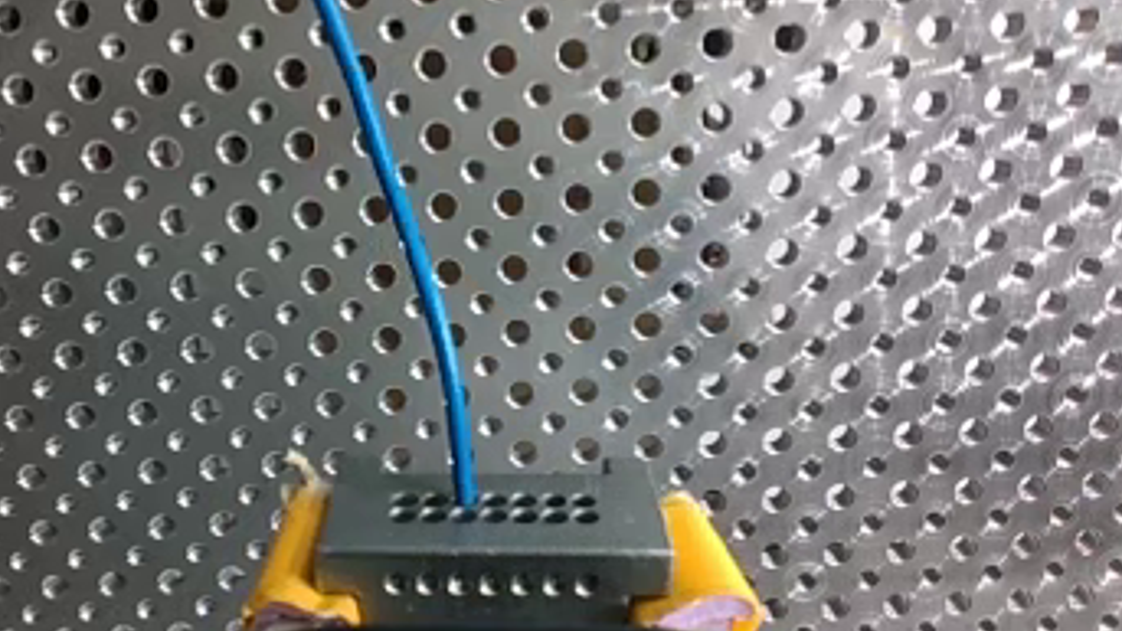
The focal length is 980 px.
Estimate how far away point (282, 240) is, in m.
0.298
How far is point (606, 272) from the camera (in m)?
0.297
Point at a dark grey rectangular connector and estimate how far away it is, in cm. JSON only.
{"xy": [547, 557], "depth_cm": 12.2}
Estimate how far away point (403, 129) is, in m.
0.286
